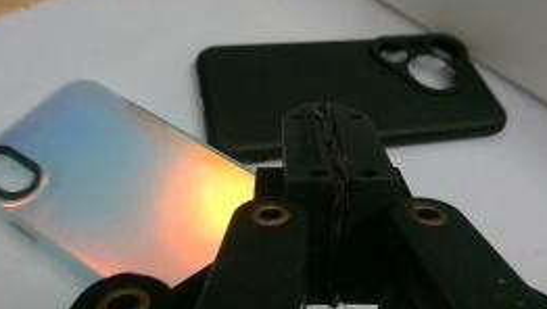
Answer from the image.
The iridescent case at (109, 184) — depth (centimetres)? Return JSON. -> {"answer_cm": 19.1}
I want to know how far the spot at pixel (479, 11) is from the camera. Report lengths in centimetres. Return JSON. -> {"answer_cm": 26.0}
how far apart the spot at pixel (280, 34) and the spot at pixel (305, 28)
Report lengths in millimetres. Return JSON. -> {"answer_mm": 18}
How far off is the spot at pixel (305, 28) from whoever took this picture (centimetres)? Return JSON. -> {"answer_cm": 28.5}
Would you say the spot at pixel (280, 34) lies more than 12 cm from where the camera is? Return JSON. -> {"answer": true}
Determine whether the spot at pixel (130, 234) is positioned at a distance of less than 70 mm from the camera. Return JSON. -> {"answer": false}
